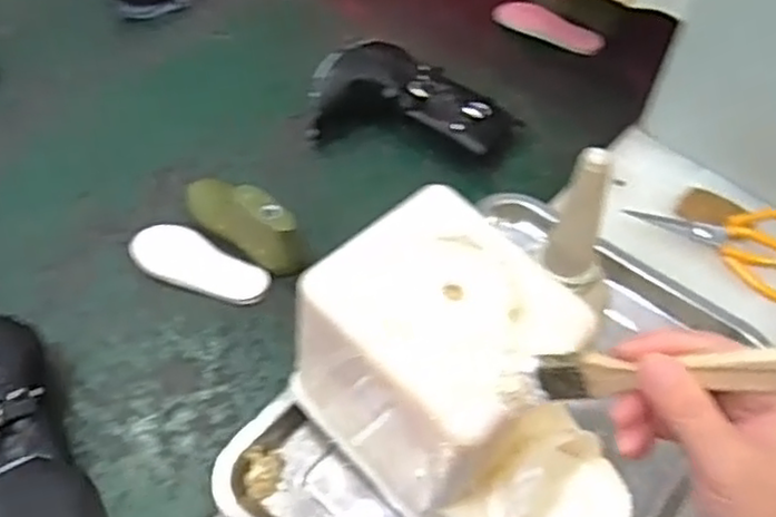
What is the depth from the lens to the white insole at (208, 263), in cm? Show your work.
Edge pixels: (131, 238), (269, 289)
Actual size across the line of sight ≈ 13.7 cm
Size in pixels = √((269 − 131)² + (289 − 238)²) = 147 px
Focal length ≈ 780 px
Distance = focal length × actual size / size in pixels = 780 × 13.7 / 147 = 72.7 cm
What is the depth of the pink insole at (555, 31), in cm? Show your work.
Edge pixels: (495, 7), (603, 47)
Actual size across the line of sight ≈ 14.4 cm
Size in pixels = √((603 − 495)² + (47 − 7)²) = 115 px
Distance = focal length × actual size / size in pixels = 780 × 14.4 / 115 = 97.7 cm
